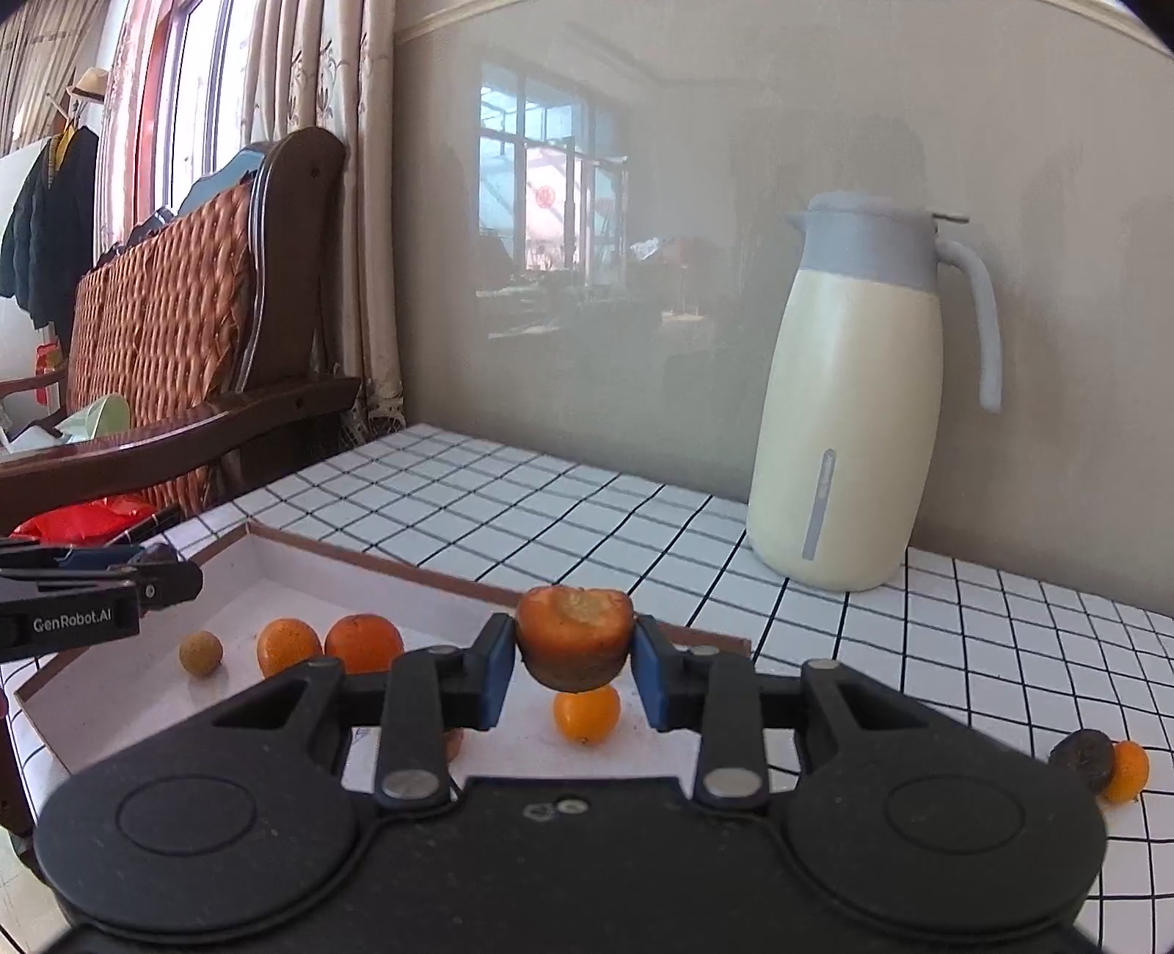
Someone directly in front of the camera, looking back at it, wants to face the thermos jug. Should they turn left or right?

left

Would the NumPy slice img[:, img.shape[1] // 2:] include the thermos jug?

yes

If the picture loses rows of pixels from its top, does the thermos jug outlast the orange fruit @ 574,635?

no

